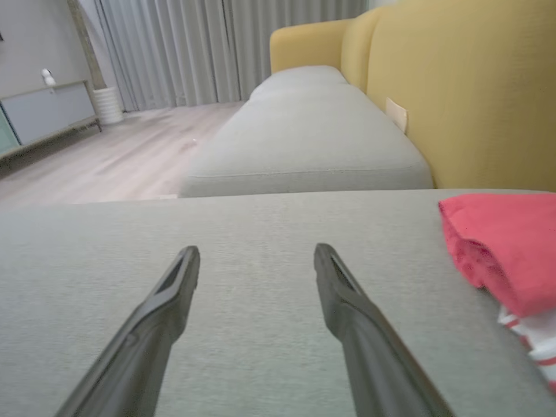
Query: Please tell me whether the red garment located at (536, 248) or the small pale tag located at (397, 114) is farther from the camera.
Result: small pale tag
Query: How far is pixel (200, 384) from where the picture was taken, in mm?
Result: 171
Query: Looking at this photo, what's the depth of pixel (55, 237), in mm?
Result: 348
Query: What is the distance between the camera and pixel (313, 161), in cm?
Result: 60.8
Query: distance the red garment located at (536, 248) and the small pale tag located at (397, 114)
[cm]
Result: 79.5
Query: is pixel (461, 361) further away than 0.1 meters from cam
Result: yes
